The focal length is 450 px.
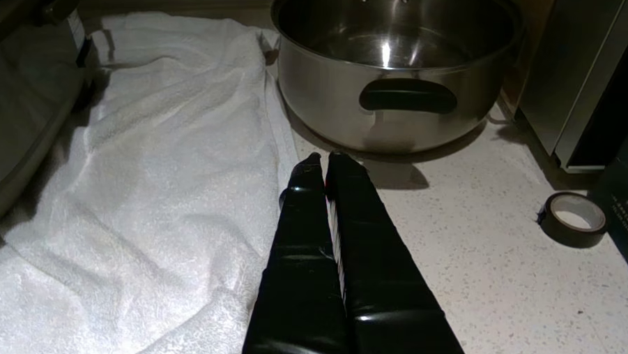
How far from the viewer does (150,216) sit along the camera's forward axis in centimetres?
39.9

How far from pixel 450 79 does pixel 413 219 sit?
124mm

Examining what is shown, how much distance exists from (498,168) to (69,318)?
0.404 m

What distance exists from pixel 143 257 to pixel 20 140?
0.460ft

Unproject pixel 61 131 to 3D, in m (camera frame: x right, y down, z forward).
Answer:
(-0.269, -0.049, 0.468)

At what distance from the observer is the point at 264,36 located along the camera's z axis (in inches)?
23.90

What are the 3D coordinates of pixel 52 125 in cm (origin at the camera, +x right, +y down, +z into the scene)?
(-24.8, -4.9, 41.5)

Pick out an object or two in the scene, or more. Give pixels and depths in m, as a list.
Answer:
- pan (396, 55): 0.560 m
- roll (573, 217): 0.411 m
- counter (543, 325): 0.338 m
- towel (139, 212): 0.403 m

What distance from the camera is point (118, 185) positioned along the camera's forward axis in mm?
426

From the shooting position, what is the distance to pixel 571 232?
1.259ft

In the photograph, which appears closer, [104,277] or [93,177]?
[104,277]

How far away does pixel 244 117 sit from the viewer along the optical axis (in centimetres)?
51.0

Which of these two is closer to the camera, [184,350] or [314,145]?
[184,350]

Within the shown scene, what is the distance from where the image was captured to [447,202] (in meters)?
0.424

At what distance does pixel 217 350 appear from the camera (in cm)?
29.5

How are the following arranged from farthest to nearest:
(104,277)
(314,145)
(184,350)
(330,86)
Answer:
(314,145) → (330,86) → (104,277) → (184,350)

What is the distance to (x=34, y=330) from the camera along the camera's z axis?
0.318 m

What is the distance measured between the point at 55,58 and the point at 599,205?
52.0cm
